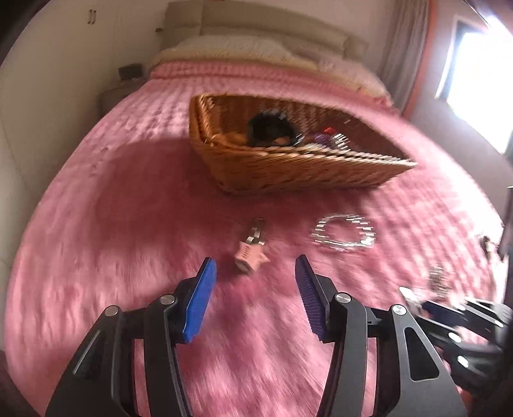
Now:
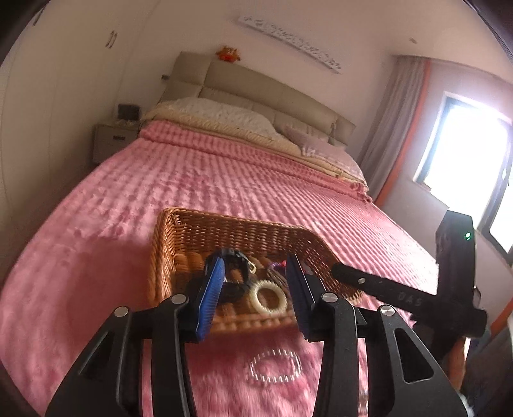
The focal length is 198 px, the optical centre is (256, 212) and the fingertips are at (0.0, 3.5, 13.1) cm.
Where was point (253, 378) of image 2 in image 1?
[323, 245]
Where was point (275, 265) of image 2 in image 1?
[320, 137]
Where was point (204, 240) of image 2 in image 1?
[241, 121]
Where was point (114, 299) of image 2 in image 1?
[153, 178]
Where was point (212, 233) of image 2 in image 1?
[247, 114]
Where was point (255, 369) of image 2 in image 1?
[323, 234]
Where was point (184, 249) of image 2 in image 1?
[222, 131]
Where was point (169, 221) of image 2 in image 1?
[202, 104]
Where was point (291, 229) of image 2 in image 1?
[329, 109]
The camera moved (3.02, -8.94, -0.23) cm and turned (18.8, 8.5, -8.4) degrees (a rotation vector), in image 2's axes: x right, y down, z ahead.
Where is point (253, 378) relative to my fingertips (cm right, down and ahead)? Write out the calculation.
Same point in image 1: (323, 245)
Lens distortion: too large to triangulate
Depth ≈ 15.5 cm
Right of the camera ≈ -0.4 cm
Down from the camera ≈ 17.7 cm
From the fingertips = (right, down, depth) - fingertips = (-0.4, 17.7, 15.5) - (0.0, 3.5, 13.1) = (-0.4, 14.2, 2.4) cm
Would the fingertips close on that exact spot? no
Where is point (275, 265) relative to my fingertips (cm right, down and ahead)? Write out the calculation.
Same point in image 1: (320, 137)
Lens distortion: too large to triangulate
Depth ≈ 30.1 cm
Right of the camera ≈ 2.9 cm
Down from the camera ≈ 8.3 cm
From the fingertips = (right, down, depth) - fingertips = (2.9, 8.3, 30.1) - (0.0, 3.5, 13.1) = (2.9, 4.8, 17.0) cm
Would the fingertips close on that exact spot? no
